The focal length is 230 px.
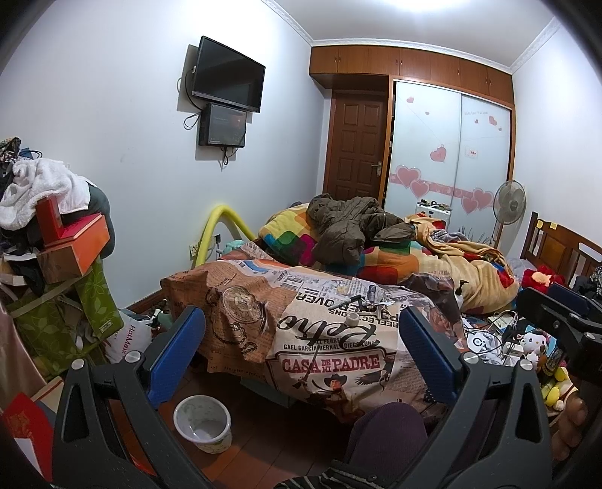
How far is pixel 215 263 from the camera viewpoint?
762mm

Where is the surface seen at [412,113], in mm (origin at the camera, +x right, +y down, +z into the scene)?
(1217, -1414, 2021)

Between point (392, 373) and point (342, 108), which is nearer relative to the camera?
point (392, 373)

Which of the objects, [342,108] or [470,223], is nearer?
[470,223]

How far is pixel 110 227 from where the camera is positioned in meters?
0.75

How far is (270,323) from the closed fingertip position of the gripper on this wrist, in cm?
52.7

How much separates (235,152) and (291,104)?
3.409 ft

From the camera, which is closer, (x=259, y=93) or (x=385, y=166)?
(x=259, y=93)

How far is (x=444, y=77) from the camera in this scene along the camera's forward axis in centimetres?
169.0

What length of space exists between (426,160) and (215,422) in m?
2.73

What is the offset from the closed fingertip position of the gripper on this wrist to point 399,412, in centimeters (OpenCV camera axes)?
(19.0, 29.5, 19.7)

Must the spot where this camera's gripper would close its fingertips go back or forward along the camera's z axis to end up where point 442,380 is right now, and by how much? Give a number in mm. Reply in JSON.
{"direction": "back", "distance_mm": 65}

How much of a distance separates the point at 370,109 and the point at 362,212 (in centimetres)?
250.2

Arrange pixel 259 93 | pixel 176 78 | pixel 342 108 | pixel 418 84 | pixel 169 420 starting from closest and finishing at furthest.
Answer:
pixel 169 420, pixel 176 78, pixel 259 93, pixel 418 84, pixel 342 108

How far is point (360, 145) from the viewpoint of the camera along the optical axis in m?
2.94

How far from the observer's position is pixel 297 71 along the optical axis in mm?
2072

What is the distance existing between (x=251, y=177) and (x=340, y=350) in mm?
1689

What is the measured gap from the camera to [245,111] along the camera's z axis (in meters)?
1.51

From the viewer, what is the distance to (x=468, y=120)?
1766mm

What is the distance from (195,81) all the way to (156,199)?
74.0cm

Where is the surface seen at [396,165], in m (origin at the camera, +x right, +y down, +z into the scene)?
(1.034, -0.848, 2.280)

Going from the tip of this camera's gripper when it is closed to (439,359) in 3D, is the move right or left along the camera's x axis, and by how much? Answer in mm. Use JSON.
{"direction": "right", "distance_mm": 55}

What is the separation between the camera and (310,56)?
87.49 inches

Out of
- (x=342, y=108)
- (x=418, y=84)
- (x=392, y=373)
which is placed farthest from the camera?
(x=342, y=108)

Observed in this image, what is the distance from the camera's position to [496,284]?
2.490ft

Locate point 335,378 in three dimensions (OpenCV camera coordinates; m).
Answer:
(0.086, 0.346, 0.510)

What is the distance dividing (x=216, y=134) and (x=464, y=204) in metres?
2.48
